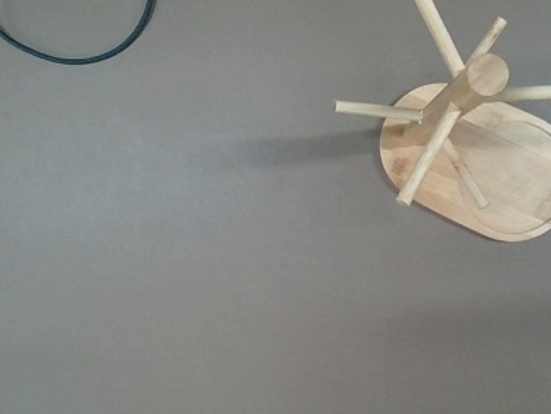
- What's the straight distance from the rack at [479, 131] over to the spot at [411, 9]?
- approximately 14.9 cm
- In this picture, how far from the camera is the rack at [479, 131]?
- approximately 59.4 cm
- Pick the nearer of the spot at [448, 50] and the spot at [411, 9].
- the spot at [448, 50]
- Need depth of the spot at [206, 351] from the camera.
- approximately 63.1 cm
